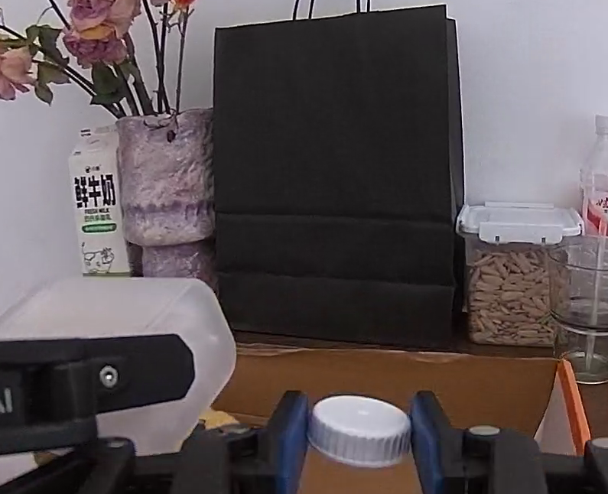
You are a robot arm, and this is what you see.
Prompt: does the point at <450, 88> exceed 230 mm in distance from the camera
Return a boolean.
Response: True

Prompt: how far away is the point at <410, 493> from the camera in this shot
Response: 333 mm

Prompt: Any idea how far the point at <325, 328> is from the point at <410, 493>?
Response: 272 mm

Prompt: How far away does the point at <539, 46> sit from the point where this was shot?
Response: 551 mm

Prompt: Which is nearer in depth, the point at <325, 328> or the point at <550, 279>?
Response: The point at <550, 279>

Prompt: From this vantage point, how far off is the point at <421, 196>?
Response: 523 mm

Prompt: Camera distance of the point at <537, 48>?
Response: 552 mm

